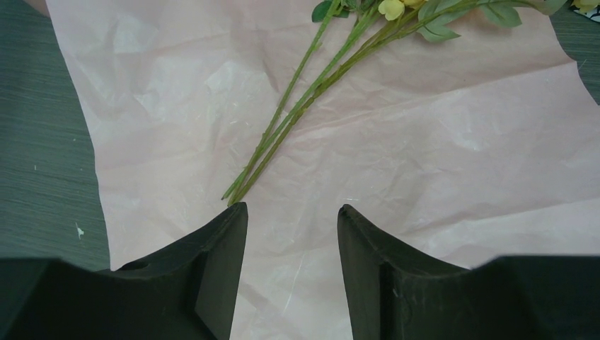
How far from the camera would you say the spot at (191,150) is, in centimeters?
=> 37.2
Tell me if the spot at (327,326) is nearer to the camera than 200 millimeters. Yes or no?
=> No
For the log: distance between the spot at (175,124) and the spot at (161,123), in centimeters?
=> 1.7
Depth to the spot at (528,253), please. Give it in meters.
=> 0.287
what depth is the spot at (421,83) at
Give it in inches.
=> 13.4
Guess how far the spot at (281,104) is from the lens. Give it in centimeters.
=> 35.8
